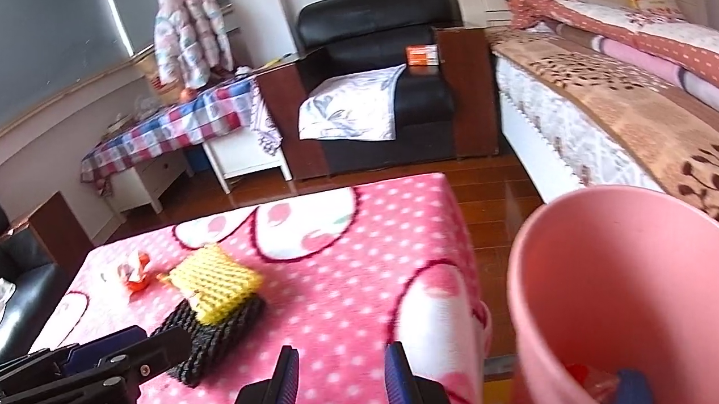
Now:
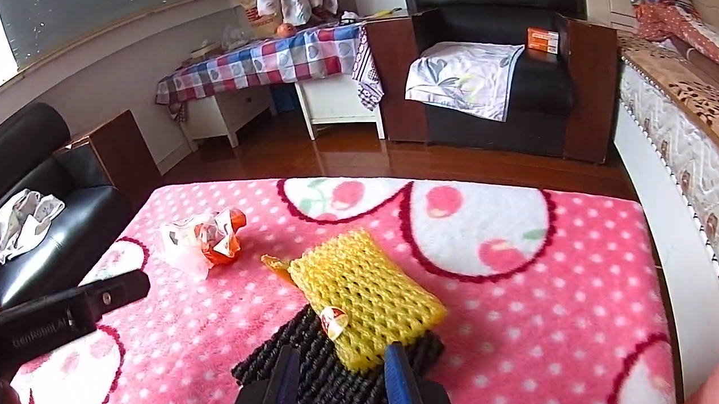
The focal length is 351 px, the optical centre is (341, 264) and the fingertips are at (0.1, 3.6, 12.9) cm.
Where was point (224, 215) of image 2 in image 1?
[134, 254]
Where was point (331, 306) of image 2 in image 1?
[193, 291]
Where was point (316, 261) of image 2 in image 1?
[185, 267]
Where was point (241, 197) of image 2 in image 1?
[149, 244]
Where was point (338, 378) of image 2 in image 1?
[199, 332]
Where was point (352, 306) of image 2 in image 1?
[204, 288]
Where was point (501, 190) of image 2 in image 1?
[321, 195]
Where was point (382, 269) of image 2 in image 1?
[223, 263]
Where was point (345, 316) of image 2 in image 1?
[200, 294]
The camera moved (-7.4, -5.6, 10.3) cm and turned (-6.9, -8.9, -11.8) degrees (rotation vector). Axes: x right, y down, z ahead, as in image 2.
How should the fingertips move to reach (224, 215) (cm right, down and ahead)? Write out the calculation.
Match in image 1: (134, 254)
Lens distortion: too large to triangulate
Depth ≈ 26.7 cm
Right of the camera ≈ -9.3 cm
Down from the camera ≈ -3.9 cm
From the fingertips = (right, down, depth) − fingertips = (-9.3, -3.9, 26.7) − (0.1, 3.6, 12.9) = (-9.4, -7.5, 13.8) cm
Between the fingers? no
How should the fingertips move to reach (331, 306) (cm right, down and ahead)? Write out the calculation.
Match in image 1: (193, 291)
Lens distortion: small
Without the rotation = (193, 291) rotated by (6.9, 8.9, 11.8) degrees = (255, 225)
Shift in y = 225 − 306 = -81 px
Pixels from centre = 225 − 264 = -39 px
Depth = (focal length × move down − pixels from centre × move ahead) ÷ shift = (351 × (-5.6) − (-39) × 10.3) ÷ (-81) = (-1965.6 − (-401.7)) ÷ (-81) = -1563.9 ÷ (-81) = 19.3 cm
Right of the camera = (x − centre x) × depth ÷ focal length = (331 − 341) × 19.3 ÷ 351 = -0.5 cm
Down from the camera = (y − centre y) × depth ÷ focal length = (306 − 264) × 19.3 ÷ 351 = 2.3 cm
From the fingertips = (right, down, depth) − fingertips = (-0.5, 2.3, 19.3) − (0.1, 3.6, 12.9) = (-0.6, -1.3, 6.4) cm
Between the fingers? no
